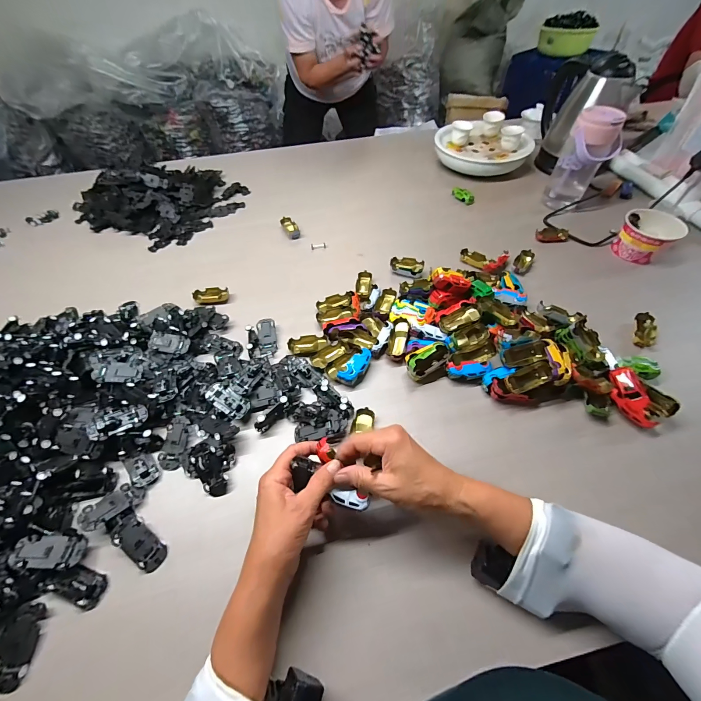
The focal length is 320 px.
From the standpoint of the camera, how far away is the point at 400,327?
0.516 metres

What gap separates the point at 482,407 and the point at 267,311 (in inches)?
15.85

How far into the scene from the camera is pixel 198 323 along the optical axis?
543 millimetres

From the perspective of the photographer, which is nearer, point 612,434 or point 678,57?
point 612,434

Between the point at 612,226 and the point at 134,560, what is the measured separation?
3.323ft

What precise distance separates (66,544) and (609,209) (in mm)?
1128

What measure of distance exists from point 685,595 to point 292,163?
43.86 inches

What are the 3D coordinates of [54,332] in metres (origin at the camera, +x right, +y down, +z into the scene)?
(-0.490, -0.030, 0.522)

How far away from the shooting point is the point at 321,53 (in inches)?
46.40

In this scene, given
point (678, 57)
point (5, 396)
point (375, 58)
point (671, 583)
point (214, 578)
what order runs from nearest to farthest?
point (671, 583) < point (214, 578) < point (5, 396) < point (375, 58) < point (678, 57)

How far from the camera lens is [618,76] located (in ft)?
2.243

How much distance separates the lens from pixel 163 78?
179.2 cm

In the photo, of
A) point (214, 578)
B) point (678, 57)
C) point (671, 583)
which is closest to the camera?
point (671, 583)

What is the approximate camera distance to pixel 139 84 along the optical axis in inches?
68.89

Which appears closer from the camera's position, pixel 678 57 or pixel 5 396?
pixel 5 396

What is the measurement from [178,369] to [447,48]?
8.251 feet

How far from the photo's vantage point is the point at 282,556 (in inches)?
11.17

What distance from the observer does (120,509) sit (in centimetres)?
37.5

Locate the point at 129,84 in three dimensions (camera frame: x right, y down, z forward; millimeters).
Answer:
(-1206, -1453, 1725)

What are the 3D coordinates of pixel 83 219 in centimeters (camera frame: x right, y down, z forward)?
(-65.4, -32.1, 77.4)

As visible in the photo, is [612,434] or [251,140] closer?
[612,434]

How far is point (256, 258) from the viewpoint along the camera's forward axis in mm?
684

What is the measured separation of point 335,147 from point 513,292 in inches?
30.76
